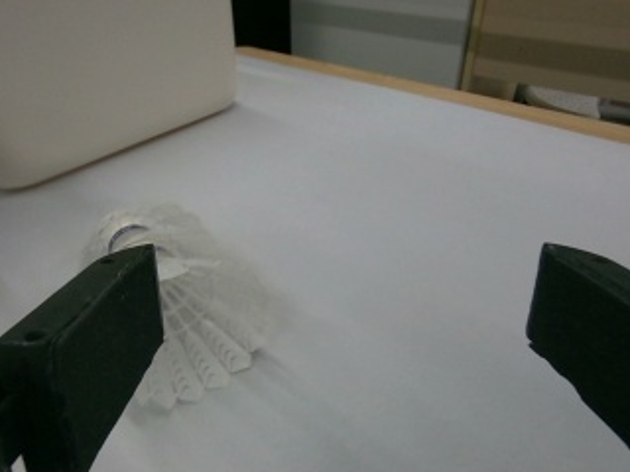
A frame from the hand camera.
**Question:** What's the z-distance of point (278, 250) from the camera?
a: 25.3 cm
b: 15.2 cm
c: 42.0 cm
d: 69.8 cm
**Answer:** a: 25.3 cm

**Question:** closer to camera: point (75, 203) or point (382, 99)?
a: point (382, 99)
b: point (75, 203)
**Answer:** b: point (75, 203)

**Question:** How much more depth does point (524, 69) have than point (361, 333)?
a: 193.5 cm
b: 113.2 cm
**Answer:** b: 113.2 cm

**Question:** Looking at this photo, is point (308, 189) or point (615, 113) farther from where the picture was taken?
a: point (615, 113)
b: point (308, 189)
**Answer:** a: point (615, 113)

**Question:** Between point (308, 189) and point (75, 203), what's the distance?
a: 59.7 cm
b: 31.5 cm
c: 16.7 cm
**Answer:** c: 16.7 cm

